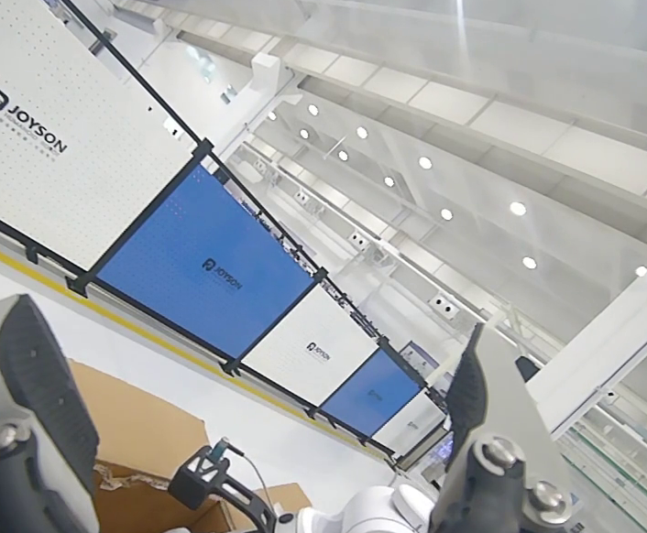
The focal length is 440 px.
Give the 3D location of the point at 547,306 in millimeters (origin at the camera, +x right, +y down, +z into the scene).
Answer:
(4203, 771, 8818)

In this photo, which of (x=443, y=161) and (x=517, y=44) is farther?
(x=443, y=161)

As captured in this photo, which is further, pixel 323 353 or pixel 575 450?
pixel 575 450

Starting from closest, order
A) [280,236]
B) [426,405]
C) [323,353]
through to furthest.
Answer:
[280,236], [323,353], [426,405]

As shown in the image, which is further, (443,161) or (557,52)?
(443,161)

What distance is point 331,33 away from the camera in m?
9.55

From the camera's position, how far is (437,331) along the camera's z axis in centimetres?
823.3

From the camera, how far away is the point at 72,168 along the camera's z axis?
215.6 centimetres

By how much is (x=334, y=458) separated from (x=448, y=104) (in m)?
7.32

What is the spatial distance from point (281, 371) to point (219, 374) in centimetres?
75.5

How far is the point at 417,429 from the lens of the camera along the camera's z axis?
6305mm

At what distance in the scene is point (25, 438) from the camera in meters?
0.07

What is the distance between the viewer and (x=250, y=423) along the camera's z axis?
3124 mm

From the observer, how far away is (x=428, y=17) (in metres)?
8.55

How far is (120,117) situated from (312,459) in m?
2.99

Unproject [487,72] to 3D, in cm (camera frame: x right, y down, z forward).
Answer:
(285.8, -339.5, 838.2)

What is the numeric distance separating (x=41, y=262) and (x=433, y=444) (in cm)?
601.2

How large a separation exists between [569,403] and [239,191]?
592.9 cm

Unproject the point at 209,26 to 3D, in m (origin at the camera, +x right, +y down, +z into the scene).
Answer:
(-2.611, -5.548, 10.180)

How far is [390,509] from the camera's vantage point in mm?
375

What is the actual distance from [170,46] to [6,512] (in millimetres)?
11134

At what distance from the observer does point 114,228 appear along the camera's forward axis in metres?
2.44

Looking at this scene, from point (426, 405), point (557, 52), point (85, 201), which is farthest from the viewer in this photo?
point (557, 52)
